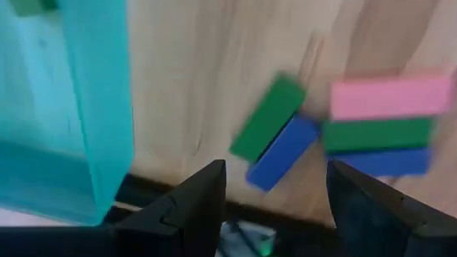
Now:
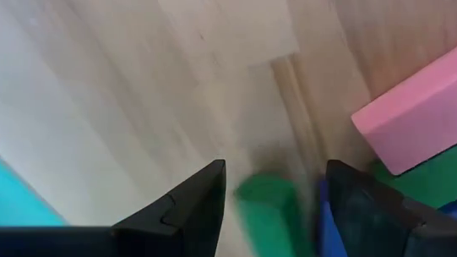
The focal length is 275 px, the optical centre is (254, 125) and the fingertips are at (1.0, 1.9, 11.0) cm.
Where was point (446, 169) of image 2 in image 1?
[366, 129]
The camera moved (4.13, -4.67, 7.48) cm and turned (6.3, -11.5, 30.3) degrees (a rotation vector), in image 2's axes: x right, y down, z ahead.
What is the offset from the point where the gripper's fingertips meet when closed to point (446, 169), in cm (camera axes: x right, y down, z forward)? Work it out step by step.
In image 1: (366, 129)
Lens distortion: small
With the camera's turn undone = (366, 129) rotated by (-6.3, 11.5, -30.3) degrees = (427, 82)
Disparity in y = 82 - 169 = -87 px
Pixels from centre = 82 - 125 = -43 px
Depth = (focal length * move down - pixels from centre * move ahead) / disparity = (275 * (-4.67) - (-43) * 7.48) / (-87) = (-1284.25 - (-321.64)) / (-87) = -962.61 / (-87) = 11.1 cm
Right of the camera = (x - centre x) * depth / focal length = (446 - 254) * 11.1 / 275 = 7.7 cm
Down from the camera = (y - centre y) * depth / focal length = (169 - 125) * 11.1 / 275 = 1.8 cm
From the fingertips = (right, down, depth) - fingertips = (7.7, 1.8, 11.1) - (1.0, 1.9, 11.0) = (6.7, -0.1, 0.1) cm
Between the fingers? no
